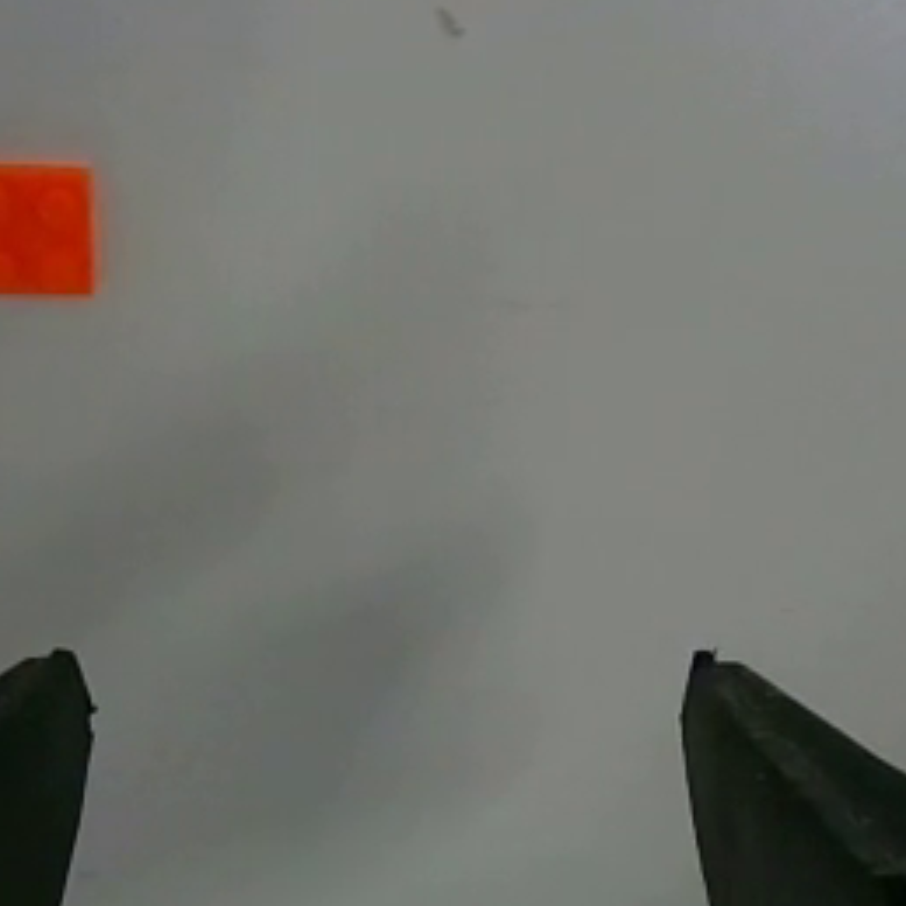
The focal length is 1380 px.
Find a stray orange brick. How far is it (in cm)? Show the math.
Location: (22, 211)
Opposite edges: (26, 162), (26, 295)
Size in pixels = 295 - 162 = 133 px
Real size ≈ 1.7 cm
Depth = focal length · real size / size in pixels = 1380 · 1.7 / 133 = 17.6 cm
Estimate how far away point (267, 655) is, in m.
0.210
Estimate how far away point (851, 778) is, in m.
0.105
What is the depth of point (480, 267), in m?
0.183
